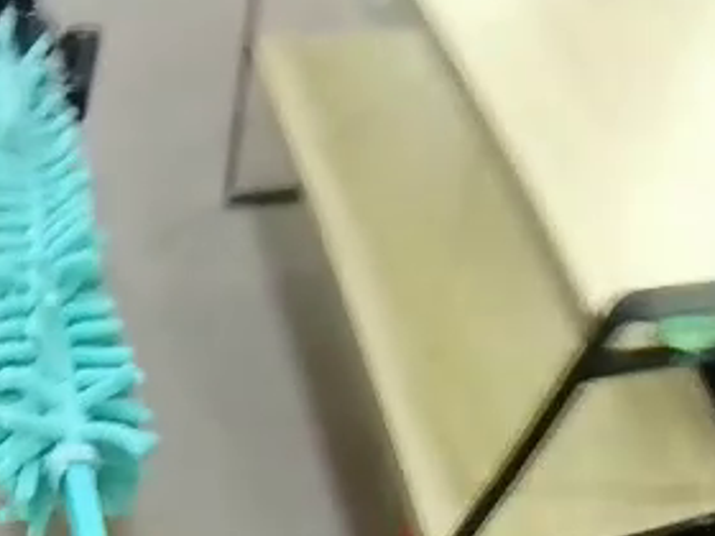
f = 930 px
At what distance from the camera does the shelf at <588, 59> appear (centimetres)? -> About 37.2 centimetres.
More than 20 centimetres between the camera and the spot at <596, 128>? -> Yes.
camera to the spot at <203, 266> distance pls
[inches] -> About 27.8 inches.
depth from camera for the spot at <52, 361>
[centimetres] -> About 35.6 centimetres.
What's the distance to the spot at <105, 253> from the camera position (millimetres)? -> About 706 millimetres.
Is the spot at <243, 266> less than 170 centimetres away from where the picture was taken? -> Yes.
